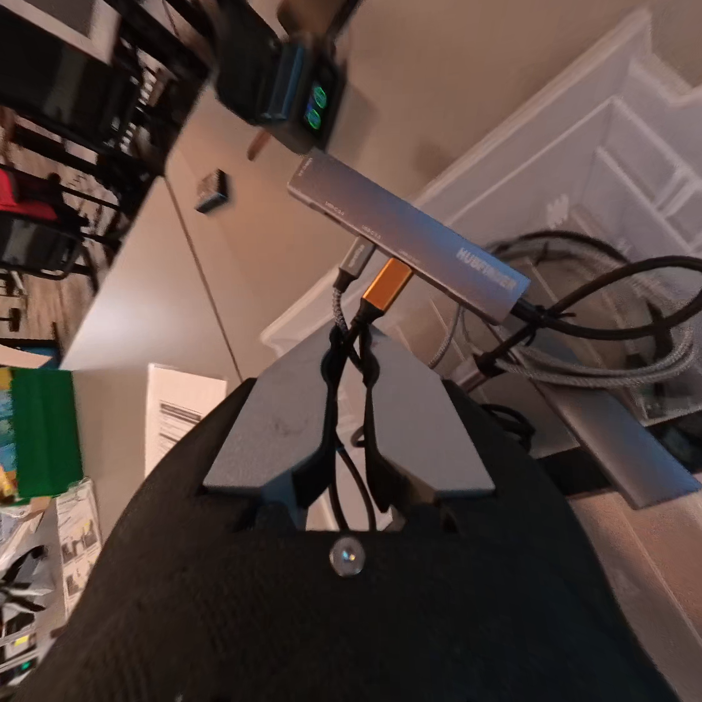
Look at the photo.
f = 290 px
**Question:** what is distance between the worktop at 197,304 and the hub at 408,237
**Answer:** 0.384 m

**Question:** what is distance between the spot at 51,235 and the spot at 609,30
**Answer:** 2.506 m

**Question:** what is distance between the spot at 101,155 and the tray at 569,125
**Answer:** 2.863 m

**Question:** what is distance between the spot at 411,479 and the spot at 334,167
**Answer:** 0.135 m

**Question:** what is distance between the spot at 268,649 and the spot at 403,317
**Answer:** 0.228 m

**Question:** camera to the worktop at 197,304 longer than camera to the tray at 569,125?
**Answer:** yep

